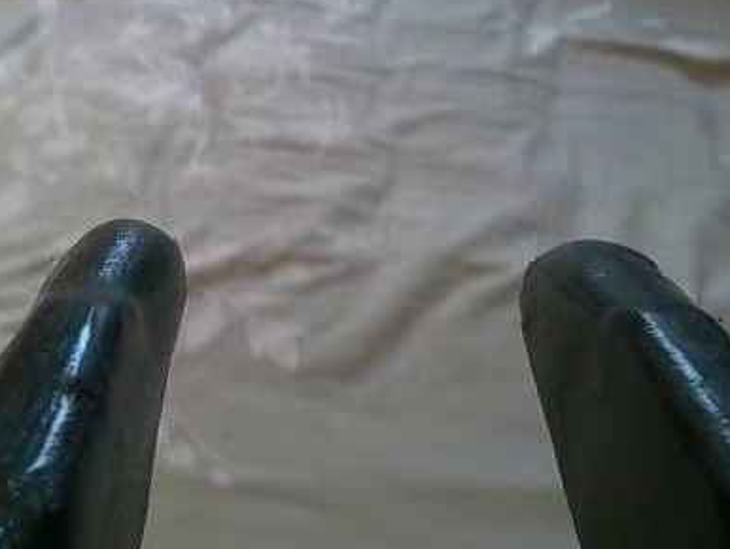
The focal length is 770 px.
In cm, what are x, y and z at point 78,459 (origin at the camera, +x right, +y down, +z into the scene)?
(-2.3, 1.5, 5.9)

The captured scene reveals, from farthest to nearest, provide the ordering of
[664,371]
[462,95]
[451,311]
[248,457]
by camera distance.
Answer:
[462,95], [451,311], [248,457], [664,371]

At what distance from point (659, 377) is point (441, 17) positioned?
0.688 metres

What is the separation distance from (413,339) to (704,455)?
1.243ft

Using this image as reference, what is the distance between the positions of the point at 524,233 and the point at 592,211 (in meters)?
0.065

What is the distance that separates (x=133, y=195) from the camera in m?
0.485

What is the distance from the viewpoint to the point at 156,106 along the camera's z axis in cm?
55.2

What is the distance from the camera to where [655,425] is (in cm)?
7.2

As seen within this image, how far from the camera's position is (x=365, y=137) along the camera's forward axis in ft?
1.871

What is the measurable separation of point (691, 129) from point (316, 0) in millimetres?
347

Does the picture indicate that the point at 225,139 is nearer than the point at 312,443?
No

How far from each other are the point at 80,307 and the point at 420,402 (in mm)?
352

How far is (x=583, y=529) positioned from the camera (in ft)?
0.301

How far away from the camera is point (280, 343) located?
0.426 m

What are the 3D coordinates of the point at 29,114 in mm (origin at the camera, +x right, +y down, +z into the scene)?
(-240, -114, 518)

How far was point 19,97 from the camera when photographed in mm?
529

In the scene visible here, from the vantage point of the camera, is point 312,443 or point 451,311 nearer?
point 312,443

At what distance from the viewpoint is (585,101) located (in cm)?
65.5

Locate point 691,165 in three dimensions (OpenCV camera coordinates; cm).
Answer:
(25.4, -8.6, 61.5)

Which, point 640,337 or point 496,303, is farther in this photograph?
point 496,303

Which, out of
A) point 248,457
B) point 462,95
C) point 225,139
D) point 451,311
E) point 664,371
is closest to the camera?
point 664,371

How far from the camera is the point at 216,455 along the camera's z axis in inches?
14.70
